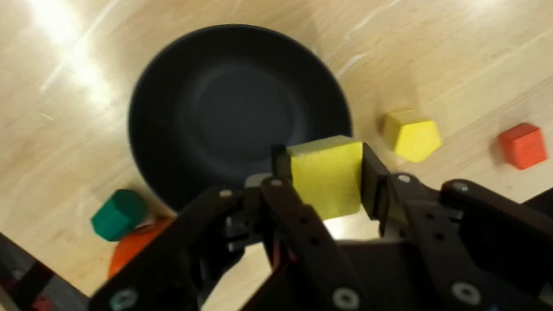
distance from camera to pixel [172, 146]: 11.5 inches
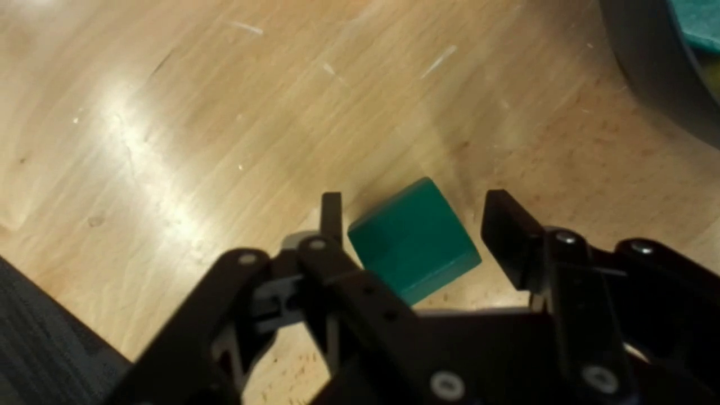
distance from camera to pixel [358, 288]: 3.5 inches
